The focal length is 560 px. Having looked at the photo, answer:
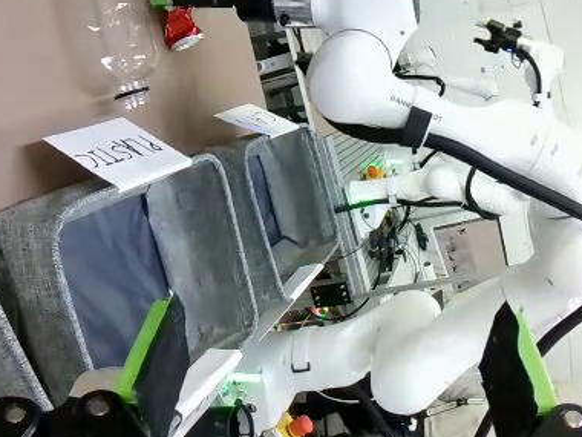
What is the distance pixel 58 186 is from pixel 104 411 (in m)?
0.450

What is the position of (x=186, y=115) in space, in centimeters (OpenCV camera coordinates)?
(-14.5, -14.1, 74.8)

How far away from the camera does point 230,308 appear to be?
685 millimetres

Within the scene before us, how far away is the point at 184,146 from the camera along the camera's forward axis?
29.06 inches

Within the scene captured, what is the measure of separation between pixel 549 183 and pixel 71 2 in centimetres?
56.8

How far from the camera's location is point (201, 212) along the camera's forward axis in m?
0.665

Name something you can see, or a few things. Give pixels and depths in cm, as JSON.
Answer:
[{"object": "red can", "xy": [172, 22], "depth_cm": 69.5}]

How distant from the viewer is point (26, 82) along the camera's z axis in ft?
1.549

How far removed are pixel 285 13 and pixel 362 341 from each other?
0.499 meters

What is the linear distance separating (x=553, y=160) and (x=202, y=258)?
429 mm

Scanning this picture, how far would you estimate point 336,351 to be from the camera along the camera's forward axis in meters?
0.848

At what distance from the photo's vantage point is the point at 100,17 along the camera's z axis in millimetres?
579

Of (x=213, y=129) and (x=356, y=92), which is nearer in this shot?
(x=356, y=92)

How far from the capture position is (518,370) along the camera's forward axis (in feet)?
0.369

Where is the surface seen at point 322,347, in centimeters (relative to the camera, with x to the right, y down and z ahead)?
(4.9, 20.3, 85.8)

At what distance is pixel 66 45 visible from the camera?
1.735 feet
